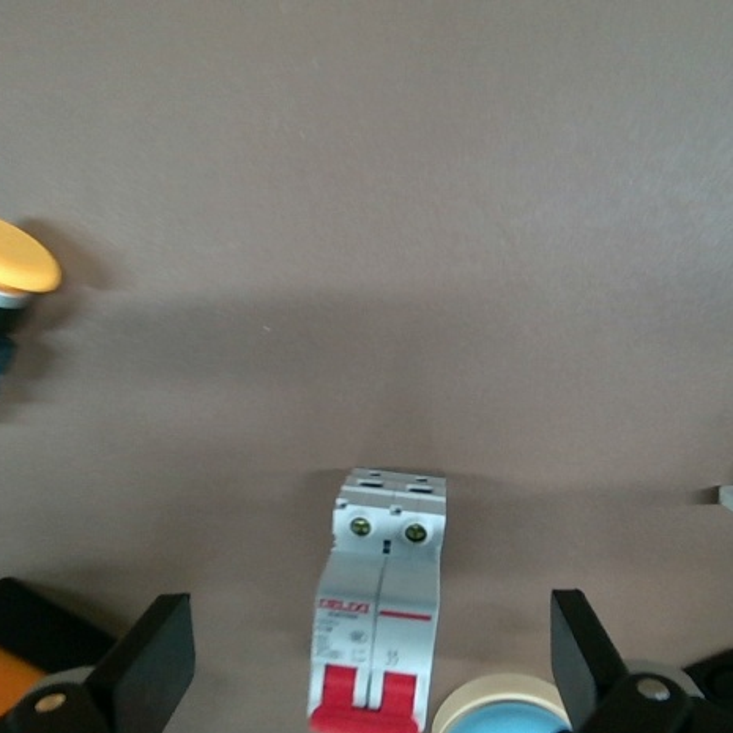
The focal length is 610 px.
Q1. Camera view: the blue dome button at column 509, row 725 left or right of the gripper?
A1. Right.

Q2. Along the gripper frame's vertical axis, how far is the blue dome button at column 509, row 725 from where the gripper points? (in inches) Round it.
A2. Down by 3 in.

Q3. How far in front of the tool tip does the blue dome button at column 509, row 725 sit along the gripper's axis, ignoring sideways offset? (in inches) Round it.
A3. 2 in.

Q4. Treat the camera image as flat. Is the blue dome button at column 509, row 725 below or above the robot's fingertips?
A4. Below.

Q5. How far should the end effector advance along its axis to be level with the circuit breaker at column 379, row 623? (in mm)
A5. 11 mm.

